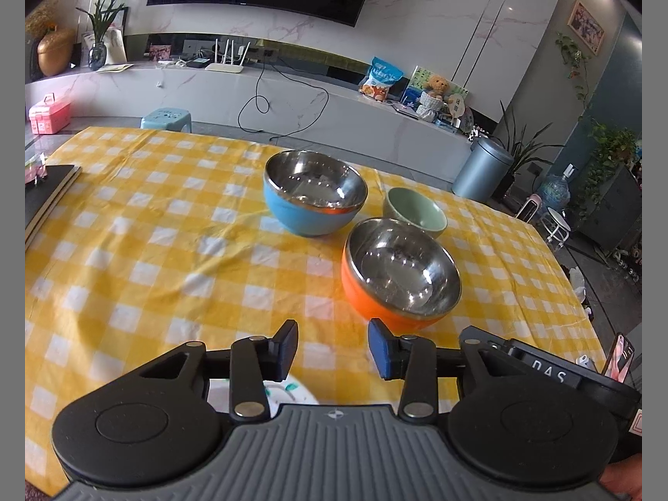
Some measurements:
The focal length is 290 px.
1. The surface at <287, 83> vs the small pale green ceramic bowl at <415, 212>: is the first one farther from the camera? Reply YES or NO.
YES.
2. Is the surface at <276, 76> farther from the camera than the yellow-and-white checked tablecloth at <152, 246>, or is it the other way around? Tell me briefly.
The surface at <276, 76>, by depth.
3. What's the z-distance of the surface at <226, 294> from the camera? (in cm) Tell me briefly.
Roughly 27 centimetres from the viewpoint.
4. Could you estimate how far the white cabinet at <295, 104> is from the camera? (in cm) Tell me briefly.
About 134 centimetres.
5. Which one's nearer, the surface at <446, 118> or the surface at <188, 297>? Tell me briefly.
The surface at <188, 297> is the nearer one.
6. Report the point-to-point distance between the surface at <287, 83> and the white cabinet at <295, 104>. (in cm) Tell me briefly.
Estimated: 12 centimetres.
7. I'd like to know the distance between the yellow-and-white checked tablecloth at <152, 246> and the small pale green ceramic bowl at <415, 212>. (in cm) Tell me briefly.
Estimated: 37 centimetres.
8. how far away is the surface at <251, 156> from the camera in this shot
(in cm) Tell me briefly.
Its depth is about 46 centimetres.
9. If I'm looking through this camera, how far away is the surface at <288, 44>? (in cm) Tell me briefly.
It's roughly 131 centimetres from the lens.
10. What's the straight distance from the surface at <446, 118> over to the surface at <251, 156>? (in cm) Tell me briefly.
154 centimetres
